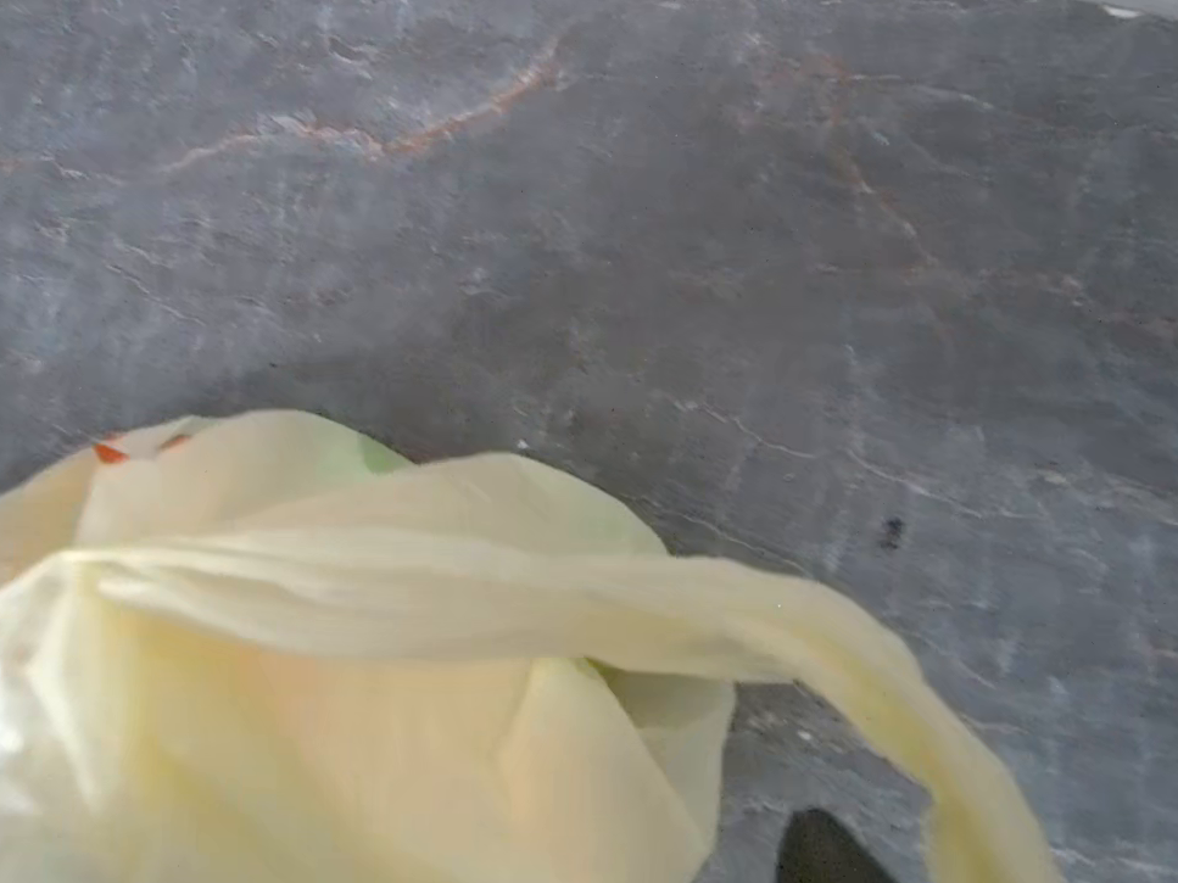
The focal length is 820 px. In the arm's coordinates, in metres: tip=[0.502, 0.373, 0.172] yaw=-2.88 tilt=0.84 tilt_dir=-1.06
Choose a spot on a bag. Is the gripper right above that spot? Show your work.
Bag: at (228, 828)
Going straight down, the gripper lands at: (636, 744)
Offset right in the image ≈ -0.032 m
Offset up in the image ≈ 0.001 m
Image right, in the arm's axes = (cos(yaw), sin(yaw)) = (cos(-2.88), sin(-2.88)) = (-0.966, -0.259)
Image up, in the arm's axes = (-sin(yaw), cos(yaw)) = (0.259, -0.966)
Move = offset right × image right + offset up × image up = -0.032 × (-0.966, -0.259) + 0.001 × (0.259, -0.966) = (0.031, 0.007) m
Target = tip + move = (0.502, 0.373) + (0.031, 0.007) = (0.533, 0.380) m
Length of the move = √(0.031² + 0.007²) = 0.032 m
Lined up (within 0.02 m)? 0.032 ≥ 0.02, so no
